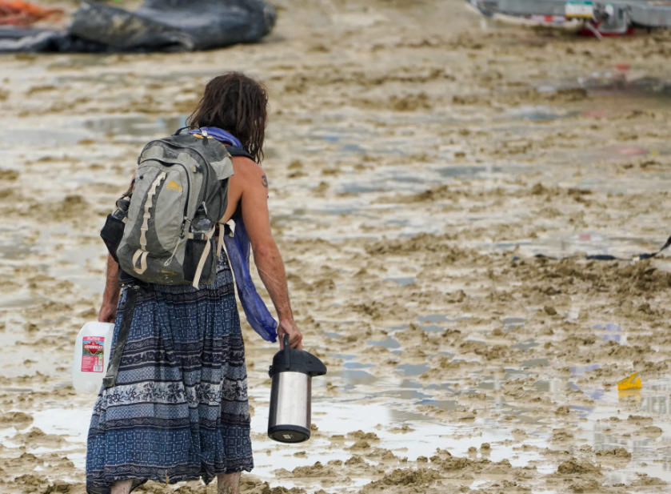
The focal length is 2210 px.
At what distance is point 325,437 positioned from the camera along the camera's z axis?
937 centimetres

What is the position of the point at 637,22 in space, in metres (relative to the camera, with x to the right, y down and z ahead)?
(3.87, -2.87, 28.34)

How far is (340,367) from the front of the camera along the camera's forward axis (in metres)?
11.2

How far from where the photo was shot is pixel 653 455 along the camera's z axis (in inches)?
338

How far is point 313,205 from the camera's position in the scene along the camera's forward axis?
59.8 ft

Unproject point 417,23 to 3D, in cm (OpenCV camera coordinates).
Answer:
(151, -412, 4084)

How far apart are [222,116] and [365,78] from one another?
22611mm

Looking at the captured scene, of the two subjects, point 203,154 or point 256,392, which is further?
point 256,392

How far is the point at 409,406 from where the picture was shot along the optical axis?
397 inches

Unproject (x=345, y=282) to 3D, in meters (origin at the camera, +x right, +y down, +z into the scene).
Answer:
(0.06, 0.23, 14.25)

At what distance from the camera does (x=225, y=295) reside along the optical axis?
7320 millimetres

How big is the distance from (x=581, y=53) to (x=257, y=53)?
17.6ft

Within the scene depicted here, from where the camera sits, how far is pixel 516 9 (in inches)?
1238

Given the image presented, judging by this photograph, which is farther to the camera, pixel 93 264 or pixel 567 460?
pixel 93 264

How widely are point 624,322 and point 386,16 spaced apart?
3044 centimetres

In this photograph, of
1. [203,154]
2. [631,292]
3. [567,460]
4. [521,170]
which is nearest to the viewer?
[203,154]

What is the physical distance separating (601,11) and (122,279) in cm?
2276

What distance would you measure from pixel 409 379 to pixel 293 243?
5234 millimetres

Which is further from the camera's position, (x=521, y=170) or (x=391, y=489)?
(x=521, y=170)

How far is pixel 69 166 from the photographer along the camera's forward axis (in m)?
21.2

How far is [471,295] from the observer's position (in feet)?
44.1

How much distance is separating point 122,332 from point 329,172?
519 inches

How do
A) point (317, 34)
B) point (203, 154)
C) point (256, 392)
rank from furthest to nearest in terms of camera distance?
point (317, 34), point (256, 392), point (203, 154)
